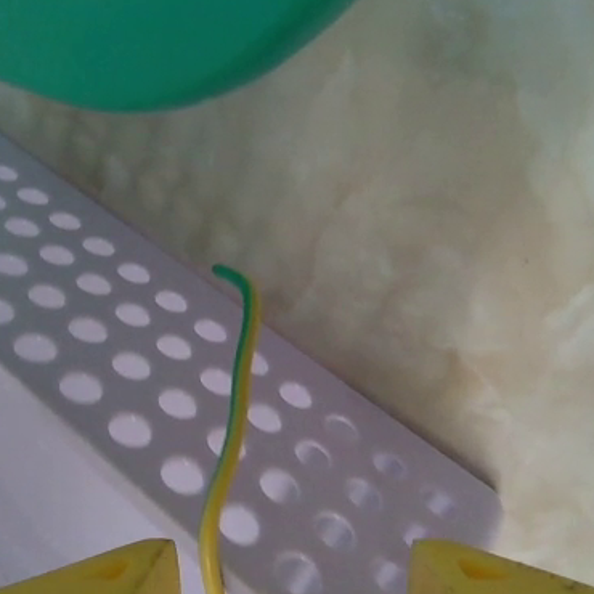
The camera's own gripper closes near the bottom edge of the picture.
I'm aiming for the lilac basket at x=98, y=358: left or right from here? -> Compared with the jaws, the lilac basket at x=98, y=358 is off to the left.
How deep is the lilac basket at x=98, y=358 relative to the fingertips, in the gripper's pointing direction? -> For the fingertips to be even with the lilac basket at x=98, y=358, the arm must advance 0.056 metres.
